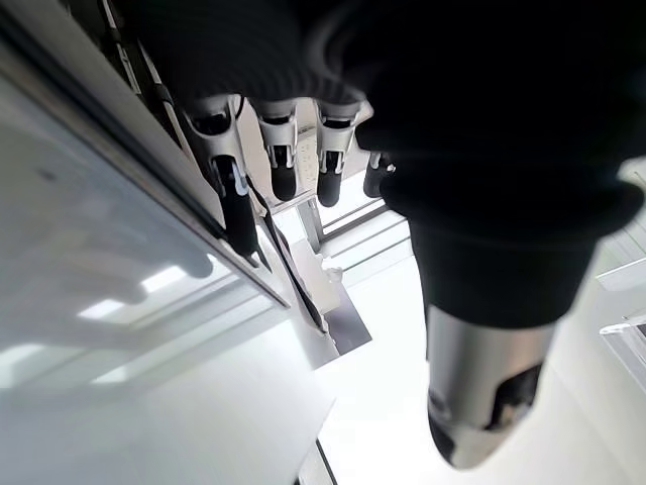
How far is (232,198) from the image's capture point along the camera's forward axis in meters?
0.120

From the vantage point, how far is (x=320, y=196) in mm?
169

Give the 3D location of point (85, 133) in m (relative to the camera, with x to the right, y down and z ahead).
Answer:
(-0.051, -0.027, 0.067)

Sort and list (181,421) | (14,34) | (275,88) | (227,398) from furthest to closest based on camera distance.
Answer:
(227,398), (181,421), (275,88), (14,34)

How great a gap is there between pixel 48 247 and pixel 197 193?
4.8 centimetres

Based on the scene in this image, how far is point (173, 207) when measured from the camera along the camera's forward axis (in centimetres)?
9.9

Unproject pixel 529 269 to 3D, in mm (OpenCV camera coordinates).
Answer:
(35, 2, 53)

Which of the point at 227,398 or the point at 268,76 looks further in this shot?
the point at 227,398

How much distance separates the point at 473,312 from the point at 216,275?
11.9cm

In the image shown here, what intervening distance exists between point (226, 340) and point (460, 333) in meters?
0.123

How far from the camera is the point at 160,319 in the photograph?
0.107 m

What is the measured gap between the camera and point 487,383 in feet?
0.226

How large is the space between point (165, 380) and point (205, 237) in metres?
0.051

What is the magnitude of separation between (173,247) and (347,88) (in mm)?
81

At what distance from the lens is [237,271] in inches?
5.96

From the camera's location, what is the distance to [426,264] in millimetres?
64

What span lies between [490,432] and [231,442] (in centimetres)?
11.4

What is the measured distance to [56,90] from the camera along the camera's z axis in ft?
0.198

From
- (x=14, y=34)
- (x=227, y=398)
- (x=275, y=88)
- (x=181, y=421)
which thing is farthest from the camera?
(x=227, y=398)

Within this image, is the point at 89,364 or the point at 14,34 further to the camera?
the point at 89,364

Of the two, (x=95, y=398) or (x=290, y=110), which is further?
(x=290, y=110)

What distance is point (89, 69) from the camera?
0.220 ft

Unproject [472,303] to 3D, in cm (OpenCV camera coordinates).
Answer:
(2.9, 0.9, 6.1)
